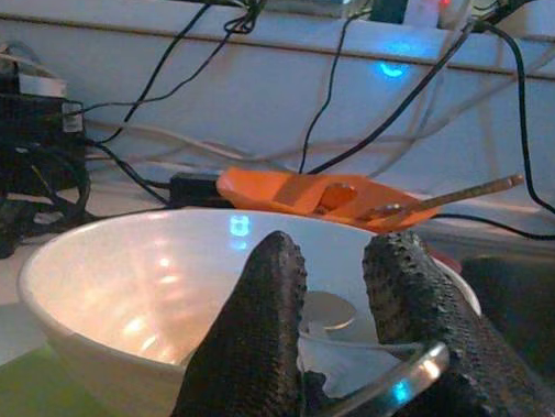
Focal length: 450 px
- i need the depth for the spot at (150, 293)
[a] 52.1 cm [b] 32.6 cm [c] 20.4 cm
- [c]
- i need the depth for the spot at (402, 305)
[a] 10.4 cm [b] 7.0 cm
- [b]
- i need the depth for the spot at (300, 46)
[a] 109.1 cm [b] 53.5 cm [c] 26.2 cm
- [b]
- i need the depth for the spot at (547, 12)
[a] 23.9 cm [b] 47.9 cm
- [b]
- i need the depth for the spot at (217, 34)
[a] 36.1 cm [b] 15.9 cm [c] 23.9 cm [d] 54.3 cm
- [d]
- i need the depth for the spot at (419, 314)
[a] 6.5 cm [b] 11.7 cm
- [a]
